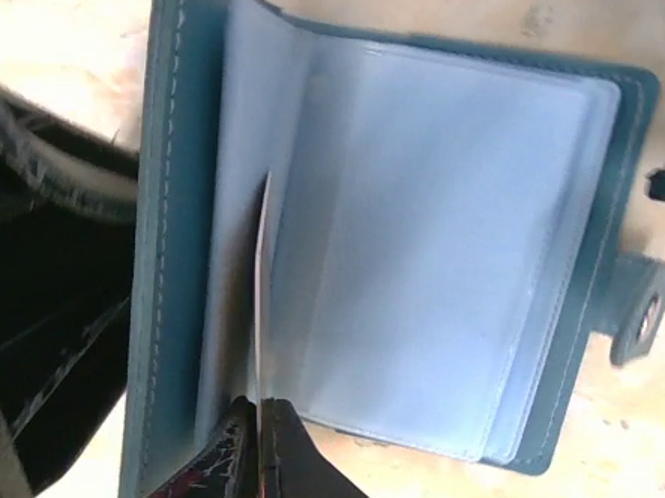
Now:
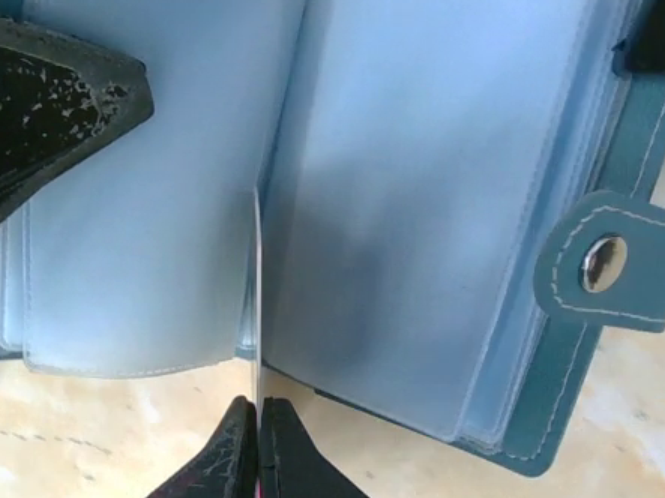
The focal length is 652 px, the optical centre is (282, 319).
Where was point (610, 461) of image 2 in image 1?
out of view
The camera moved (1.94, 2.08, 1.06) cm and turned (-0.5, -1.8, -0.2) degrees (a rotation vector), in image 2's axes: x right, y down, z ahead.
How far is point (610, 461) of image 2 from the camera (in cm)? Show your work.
Match in image 1: out of view, so can't triangulate
Estimated depth ≈ 16.8 cm
